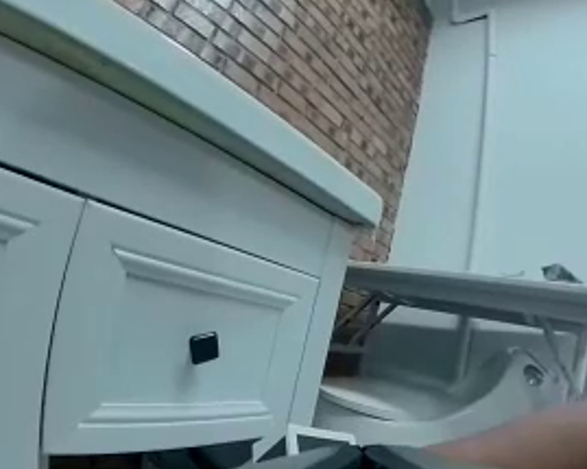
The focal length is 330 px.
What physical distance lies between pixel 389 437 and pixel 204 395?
0.463 m

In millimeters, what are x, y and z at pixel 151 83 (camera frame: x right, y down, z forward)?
(-119, -125, 261)

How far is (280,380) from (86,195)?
29.8cm

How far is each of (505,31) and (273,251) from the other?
1720mm

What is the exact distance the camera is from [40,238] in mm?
235

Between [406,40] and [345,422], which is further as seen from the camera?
[406,40]

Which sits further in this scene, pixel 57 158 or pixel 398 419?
pixel 398 419

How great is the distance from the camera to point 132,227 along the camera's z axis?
0.284 meters

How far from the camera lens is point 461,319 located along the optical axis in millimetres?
1019

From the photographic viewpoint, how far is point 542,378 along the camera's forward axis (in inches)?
20.84

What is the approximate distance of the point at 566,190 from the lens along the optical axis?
3.081 feet

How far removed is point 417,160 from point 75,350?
1.431 metres

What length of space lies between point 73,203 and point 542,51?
175.3cm

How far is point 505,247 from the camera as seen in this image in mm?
1034

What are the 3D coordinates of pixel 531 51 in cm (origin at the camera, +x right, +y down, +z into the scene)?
(103.7, -87.2, 118.0)

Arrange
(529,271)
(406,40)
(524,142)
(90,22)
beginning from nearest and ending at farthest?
1. (90,22)
2. (529,271)
3. (524,142)
4. (406,40)

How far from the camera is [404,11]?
55.87 inches

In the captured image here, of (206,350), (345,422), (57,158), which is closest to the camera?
(57,158)

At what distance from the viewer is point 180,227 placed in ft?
1.048

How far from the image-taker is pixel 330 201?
0.426 m

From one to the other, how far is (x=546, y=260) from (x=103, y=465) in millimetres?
1392

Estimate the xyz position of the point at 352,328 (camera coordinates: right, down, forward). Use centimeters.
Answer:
(19.6, 31.9, 107.2)

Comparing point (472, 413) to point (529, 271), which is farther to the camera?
point (529, 271)
